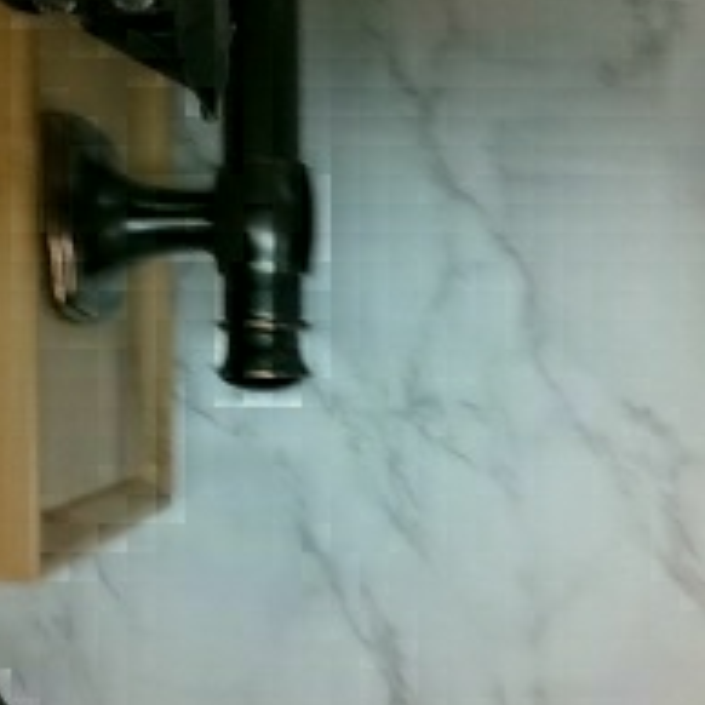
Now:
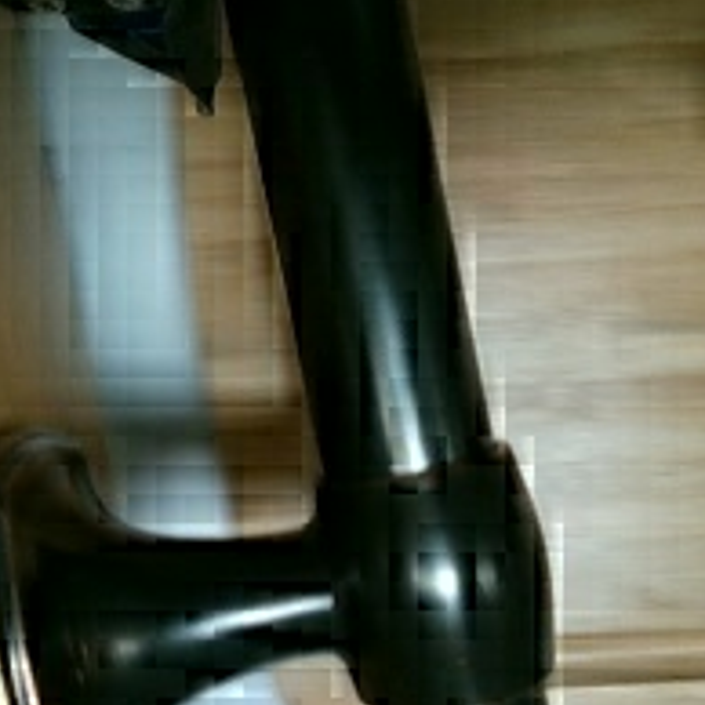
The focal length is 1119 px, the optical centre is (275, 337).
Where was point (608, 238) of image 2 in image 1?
out of view
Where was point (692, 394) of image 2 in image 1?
out of view
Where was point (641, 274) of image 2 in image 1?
out of view
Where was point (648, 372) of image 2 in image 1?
out of view
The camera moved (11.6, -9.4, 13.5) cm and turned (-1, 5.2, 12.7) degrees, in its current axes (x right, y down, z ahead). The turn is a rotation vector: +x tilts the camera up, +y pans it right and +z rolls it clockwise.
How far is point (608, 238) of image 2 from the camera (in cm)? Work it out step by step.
In image 1: out of view, so can't triangulate
Estimated depth ≈ 20.2 cm
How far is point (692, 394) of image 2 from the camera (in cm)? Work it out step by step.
In image 1: out of view, so can't triangulate
Estimated depth ≈ 20.3 cm
